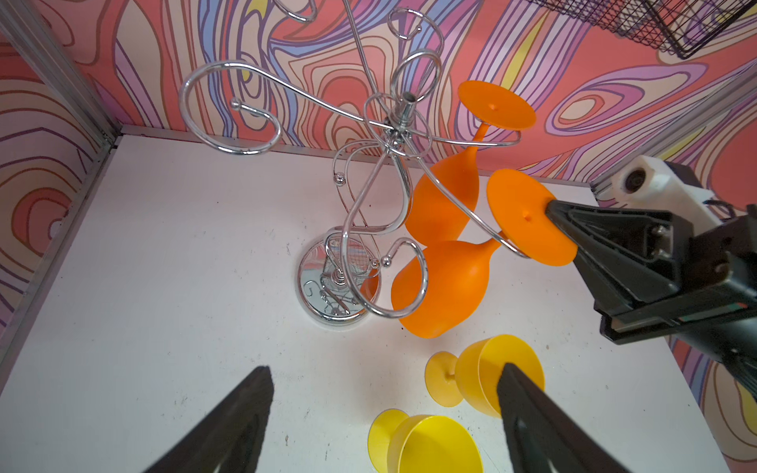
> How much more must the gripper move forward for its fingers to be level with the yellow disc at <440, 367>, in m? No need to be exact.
0.24
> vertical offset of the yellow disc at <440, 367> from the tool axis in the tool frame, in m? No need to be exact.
down: 0.30
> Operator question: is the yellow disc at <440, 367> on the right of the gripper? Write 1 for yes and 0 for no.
1
